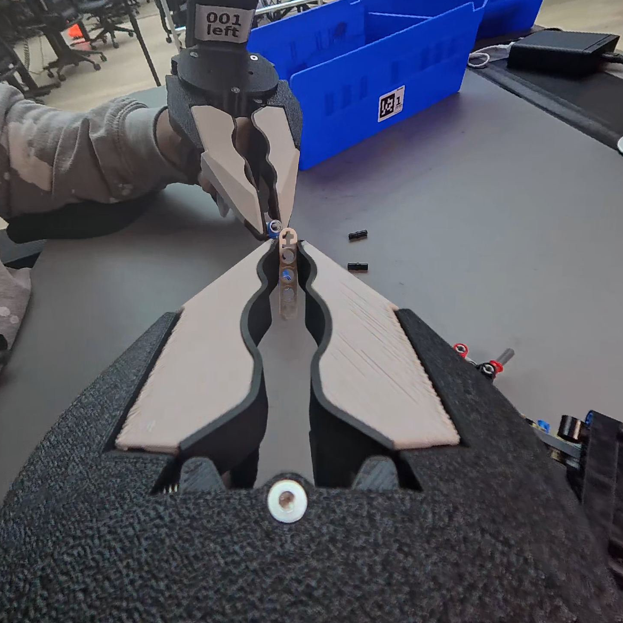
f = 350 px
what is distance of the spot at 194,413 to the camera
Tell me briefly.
In camera coordinates, the spot at 194,413 has a depth of 2.7 in.

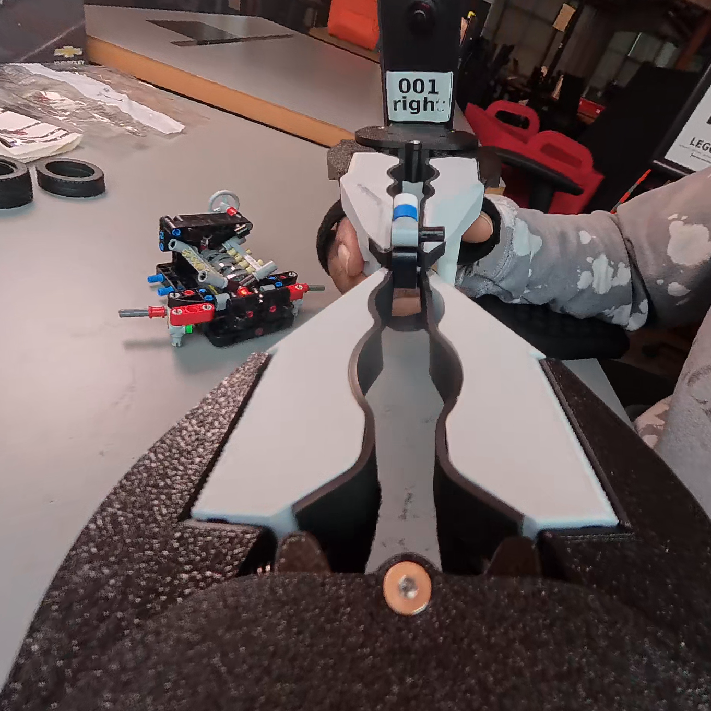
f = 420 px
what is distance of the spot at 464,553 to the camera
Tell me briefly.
In camera coordinates, the spot at 464,553 has a depth of 8.2 in.

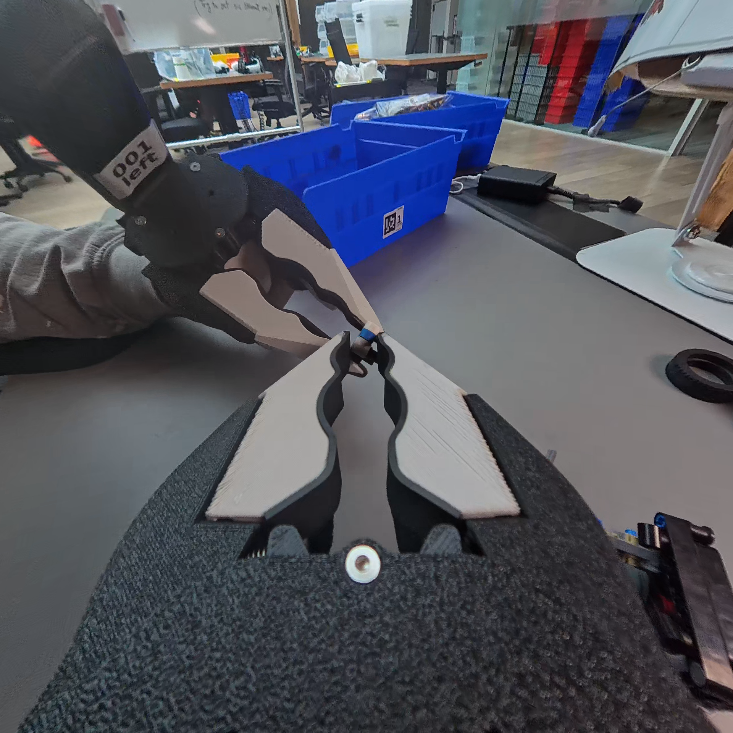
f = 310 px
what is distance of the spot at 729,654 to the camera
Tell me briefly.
In camera coordinates, the spot at 729,654 has a depth of 3.8 in.

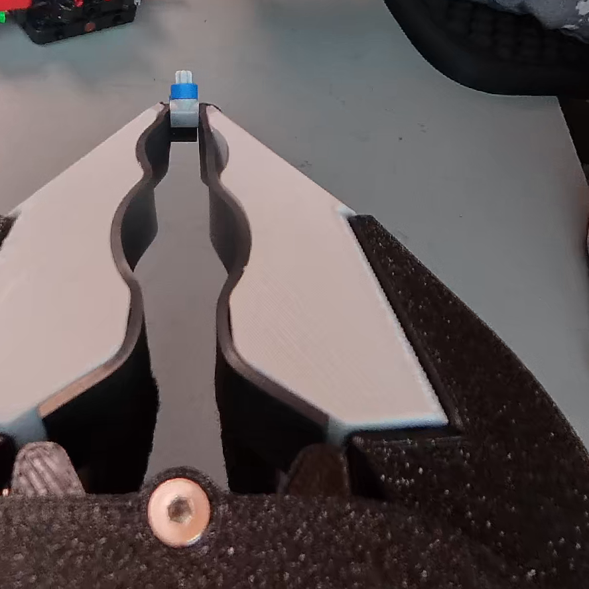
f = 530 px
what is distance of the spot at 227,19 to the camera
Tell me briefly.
In camera coordinates, the spot at 227,19 has a depth of 10.7 in.

